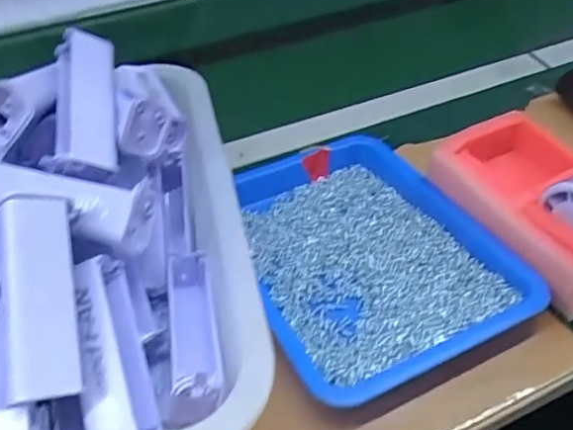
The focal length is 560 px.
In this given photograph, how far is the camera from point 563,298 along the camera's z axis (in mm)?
369

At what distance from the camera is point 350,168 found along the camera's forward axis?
1.613 feet

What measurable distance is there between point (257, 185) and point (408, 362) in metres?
0.193

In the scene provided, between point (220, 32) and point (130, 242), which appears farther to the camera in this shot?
point (220, 32)

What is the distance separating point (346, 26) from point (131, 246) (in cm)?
52.5

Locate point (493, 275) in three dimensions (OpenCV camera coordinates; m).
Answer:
(0.142, 0.042, 0.392)

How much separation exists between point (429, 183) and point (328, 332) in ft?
0.473

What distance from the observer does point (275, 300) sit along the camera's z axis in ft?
1.276

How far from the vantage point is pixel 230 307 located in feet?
0.998

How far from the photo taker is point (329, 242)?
0.424 m

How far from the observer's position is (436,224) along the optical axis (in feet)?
1.416

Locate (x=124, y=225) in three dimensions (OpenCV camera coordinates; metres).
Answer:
(-0.089, 0.006, 0.302)

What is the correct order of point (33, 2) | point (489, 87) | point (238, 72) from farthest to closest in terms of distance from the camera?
point (33, 2), point (238, 72), point (489, 87)

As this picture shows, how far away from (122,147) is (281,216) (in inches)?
6.08

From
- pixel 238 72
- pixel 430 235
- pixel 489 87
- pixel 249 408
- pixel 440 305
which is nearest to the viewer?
pixel 249 408

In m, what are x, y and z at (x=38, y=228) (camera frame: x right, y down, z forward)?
(-0.123, 0.007, 0.274)

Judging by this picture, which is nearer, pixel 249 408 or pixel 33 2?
pixel 249 408

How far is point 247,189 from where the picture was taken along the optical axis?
45.5 cm

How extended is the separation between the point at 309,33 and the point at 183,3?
7.34 inches

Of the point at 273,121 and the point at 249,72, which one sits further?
the point at 273,121

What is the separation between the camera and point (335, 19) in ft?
2.355

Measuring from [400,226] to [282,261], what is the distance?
3.79 inches

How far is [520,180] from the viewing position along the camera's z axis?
0.423 metres
